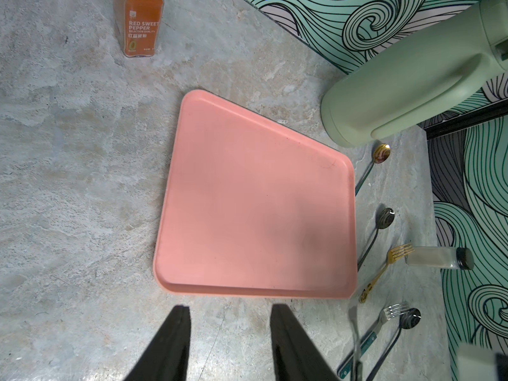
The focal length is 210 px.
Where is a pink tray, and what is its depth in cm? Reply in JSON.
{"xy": [256, 233], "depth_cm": 32.9}
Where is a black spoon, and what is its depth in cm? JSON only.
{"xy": [385, 217], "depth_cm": 48.0}
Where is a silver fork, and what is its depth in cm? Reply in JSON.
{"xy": [396, 310], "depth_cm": 46.1}
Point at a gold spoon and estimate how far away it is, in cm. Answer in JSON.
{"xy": [381, 154], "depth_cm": 51.5}
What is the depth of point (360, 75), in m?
0.38
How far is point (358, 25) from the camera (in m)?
0.46
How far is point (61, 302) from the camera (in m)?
0.21
